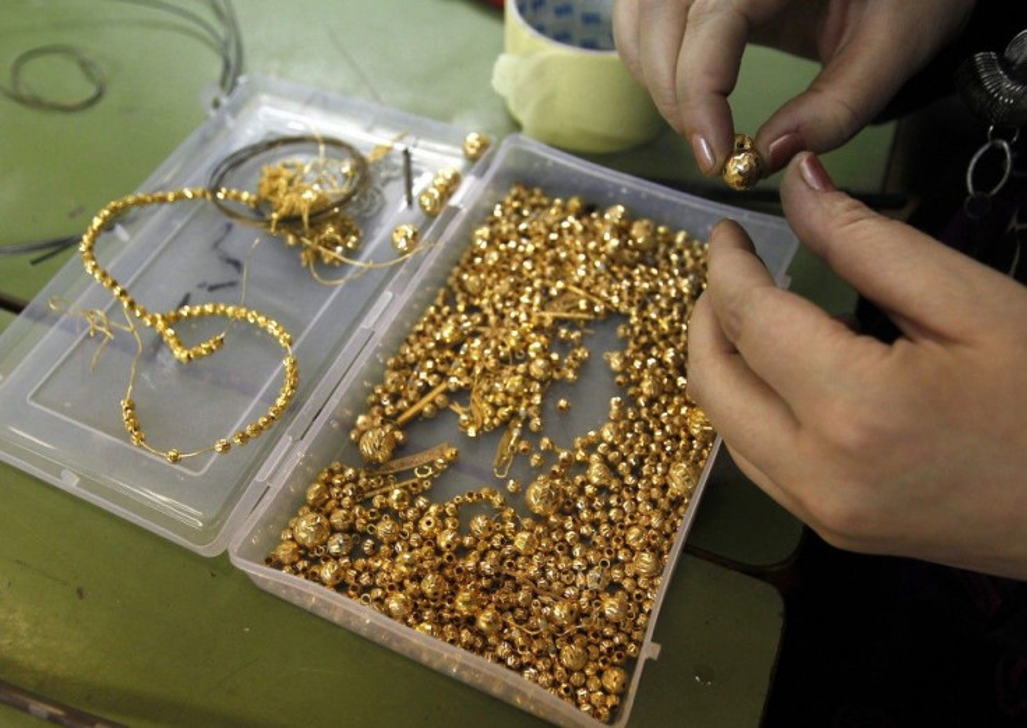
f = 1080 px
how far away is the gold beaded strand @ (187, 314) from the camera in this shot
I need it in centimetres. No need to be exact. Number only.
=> 36
